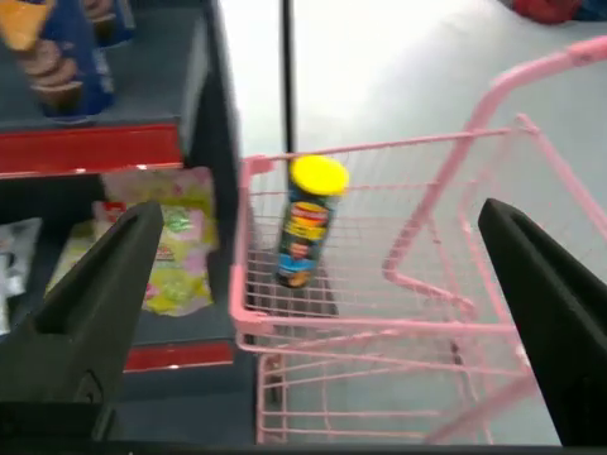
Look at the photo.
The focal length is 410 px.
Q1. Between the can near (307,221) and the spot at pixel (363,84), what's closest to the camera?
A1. The can near (307,221).

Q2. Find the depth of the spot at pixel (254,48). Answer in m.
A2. Roughly 2.38 meters.

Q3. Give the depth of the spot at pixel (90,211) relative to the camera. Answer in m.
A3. Roughly 0.82 meters.

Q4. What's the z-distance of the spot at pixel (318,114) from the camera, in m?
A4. Roughly 2.07 meters.

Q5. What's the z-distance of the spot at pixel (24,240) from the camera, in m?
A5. Roughly 0.78 meters.

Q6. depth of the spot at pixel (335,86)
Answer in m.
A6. Roughly 2.23 meters.

